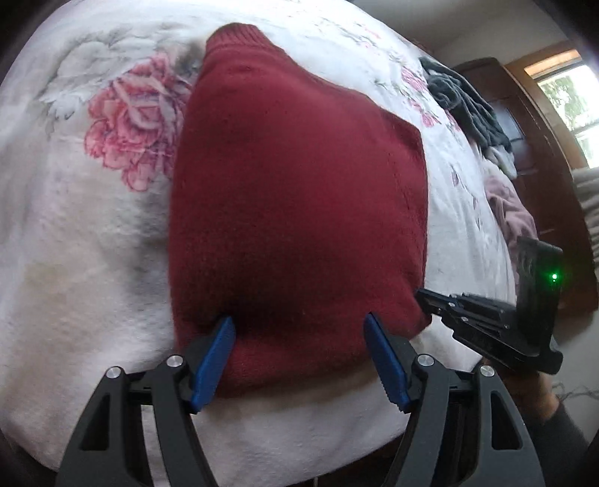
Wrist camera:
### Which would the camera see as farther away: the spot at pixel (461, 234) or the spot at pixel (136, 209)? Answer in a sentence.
I'd go with the spot at pixel (461, 234).

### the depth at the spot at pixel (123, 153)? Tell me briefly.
Maybe 9.6 centimetres.

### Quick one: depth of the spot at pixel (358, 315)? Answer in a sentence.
The spot at pixel (358, 315) sits about 13.5 centimetres away.

